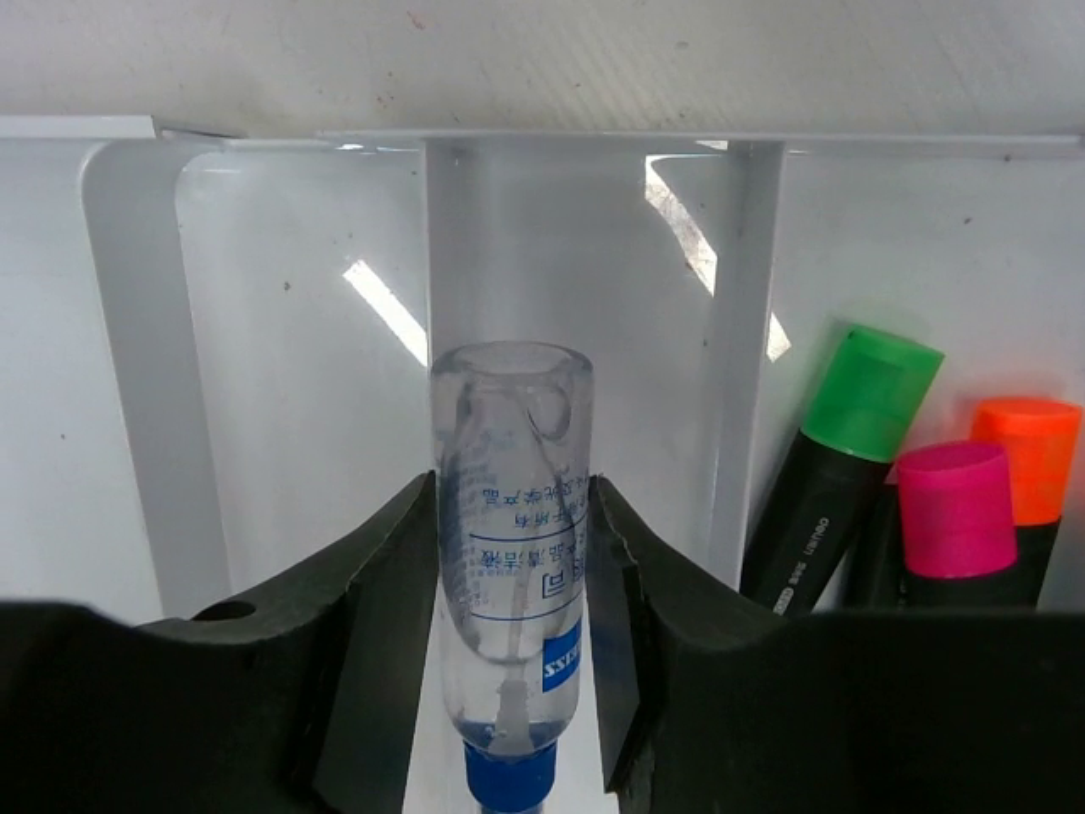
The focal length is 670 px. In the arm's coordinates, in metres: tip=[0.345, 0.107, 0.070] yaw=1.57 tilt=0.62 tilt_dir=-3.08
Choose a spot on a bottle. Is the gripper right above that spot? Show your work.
Bottle: pixel (511, 399)
Spot straight below the gripper: (515, 490)
Error right in the picture ≈ 0.001 m
Error up in the picture ≈ 0.026 m
Picture right, in the arm's axes = (cos(yaw), sin(yaw)) = (cos(1.57), sin(1.57)) = (0.001, 1.000)
Picture up, in the arm's axes = (-sin(yaw), cos(yaw)) = (-1.000, 0.001)
Move = error right · picture right + error up · picture up = 0.001 · (0.001, 1.000) + 0.026 · (-1.000, 0.001) = (-0.026, 0.001) m
New position = tip + move = (0.345, 0.107) + (-0.026, 0.001) = (0.319, 0.108) m
Distance to move = √((-0.026)² + 0.001²) = 0.026 m
Lined up (within 0.02 m)? 0.026 ≥ 0.02, so no
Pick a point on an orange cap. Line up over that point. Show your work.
Orange cap: pixel (1034, 428)
Spot straight below the gripper: (515, 490)
Error right in the picture ≈ 0.135 m
Error up in the picture ≈ 0.007 m
Picture right, in the arm's axes = (cos(yaw), sin(yaw)) = (cos(1.57), sin(1.57)) = (0.001, 1.000)
Picture up, in the arm's axes = (-sin(yaw), cos(yaw)) = (-1.000, 0.001)
Move = error right · picture right + error up · picture up = 0.135 · (0.001, 1.000) + 0.007 · (-1.000, 0.001) = (-0.007, 0.135) m
New position = tip + move = (0.345, 0.107) + (-0.007, 0.135) = (0.338, 0.242) m
Distance to move = √((-0.007)² + 0.135²) = 0.135 m
Lined up before moving (within 0.02 m)? 0.135 ≥ 0.02, so no
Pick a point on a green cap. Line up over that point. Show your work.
Green cap: pixel (879, 373)
Spot straight below the gripper: (515, 490)
Error right in the picture ≈ 0.093 m
Error up in the picture ≈ 0.021 m
Picture right, in the arm's axes = (cos(yaw), sin(yaw)) = (cos(1.57), sin(1.57)) = (0.001, 1.000)
Picture up, in the arm's axes = (-sin(yaw), cos(yaw)) = (-1.000, 0.001)
Move = error right · picture right + error up · picture up = 0.093 · (0.001, 1.000) + 0.021 · (-1.000, 0.001) = (-0.021, 0.093) m
New position = tip + move = (0.345, 0.107) + (-0.021, 0.093) = (0.324, 0.200) m
Distance to move = √((-0.021)² + 0.093²) = 0.095 m
Lined up before moving (within 0.02 m)? 0.095 ≥ 0.02, so no
